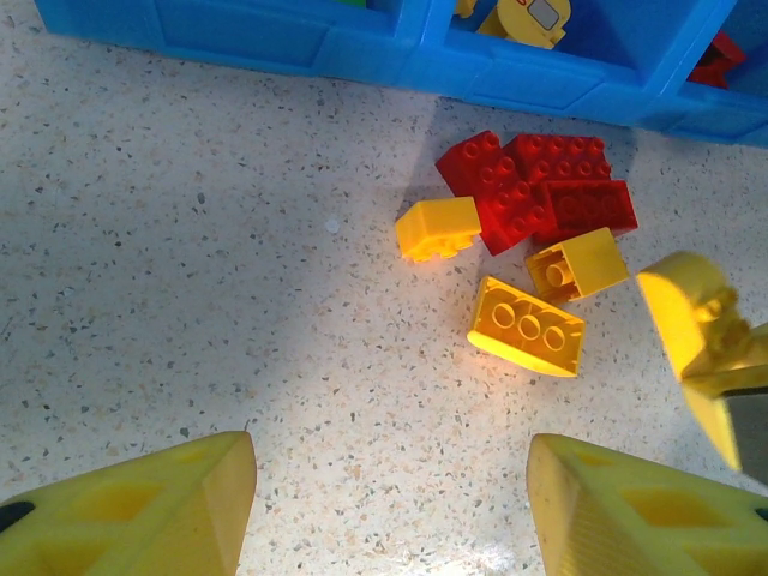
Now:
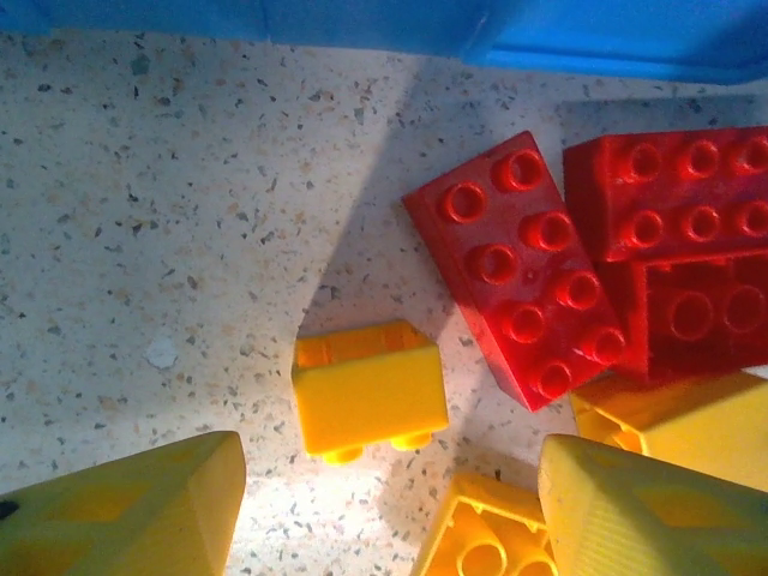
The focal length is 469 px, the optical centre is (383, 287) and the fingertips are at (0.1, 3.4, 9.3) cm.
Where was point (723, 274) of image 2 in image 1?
[577, 190]
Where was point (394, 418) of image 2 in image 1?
[457, 224]
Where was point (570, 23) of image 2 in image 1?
[504, 83]
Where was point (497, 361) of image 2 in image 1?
[491, 227]
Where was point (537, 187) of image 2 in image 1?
[497, 149]
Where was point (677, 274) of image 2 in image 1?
[559, 189]
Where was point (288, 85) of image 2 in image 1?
[382, 115]
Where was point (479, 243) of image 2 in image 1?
[479, 166]
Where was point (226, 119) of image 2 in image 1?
[357, 126]
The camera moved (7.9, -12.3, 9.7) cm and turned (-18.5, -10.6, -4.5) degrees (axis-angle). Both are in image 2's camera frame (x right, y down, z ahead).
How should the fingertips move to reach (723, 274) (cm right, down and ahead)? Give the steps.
In image 1: (577, 190)
Lens distortion: small
With the camera's turn undone = (577, 190) rotated by (18.5, 10.6, 4.5) degrees = (742, 16)
Parallax in y = 16 - 274 = -258 px
Pixels from centre = 16 - 287 = -271 px
Depth = (focal length * move down - pixels from centre * move ahead) / parallax = (469 * (-12.3) - (-271) * 9.7) / (-258) = (-5768.7 - (-2628.7)) / (-258) = -3140 / (-258) = 12.2 cm
Right of the camera = (x - centre x) * depth / focal length = (723 - 383) * 12.2 / 469 = 8.8 cm
Down from the camera = (y - centre y) * depth / focal length = (274 - 287) * 12.2 / 469 = -0.3 cm
Offset = (right, down, depth) - fingertips = (8.8, -0.3, 12.2) - (0.1, 3.4, 9.3) = (8.7, -3.7, 2.9) cm
Between the fingers? no
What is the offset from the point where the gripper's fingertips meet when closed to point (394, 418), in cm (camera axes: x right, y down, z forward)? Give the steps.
In image 1: (457, 224)
Lens distortion: small
With the camera's turn undone = (457, 224) rotated by (18.5, 10.6, 4.5) degrees = (576, 59)
Parallax in y = 59 - 418 = -359 px
Pixels from centre = 59 - 287 = -228 px
Depth = (focal length * move down - pixels from centre * move ahead) / parallax = (469 * (-12.3) - (-228) * 9.7) / (-359) = (-5768.7 - (-2211.6)) / (-359) = -3557.1 / (-359) = 9.9 cm
Right of the camera = (x - centre x) * depth / focal length = (394 - 383) * 9.9 / 469 = 0.2 cm
Down from the camera = (y - centre y) * depth / focal length = (418 - 287) * 9.9 / 469 = 2.8 cm
Offset = (right, down, depth) - fingertips = (0.2, 2.8, 9.9) - (0.1, 3.4, 9.3) = (0.1, -0.6, 0.6) cm
Between the fingers? maybe
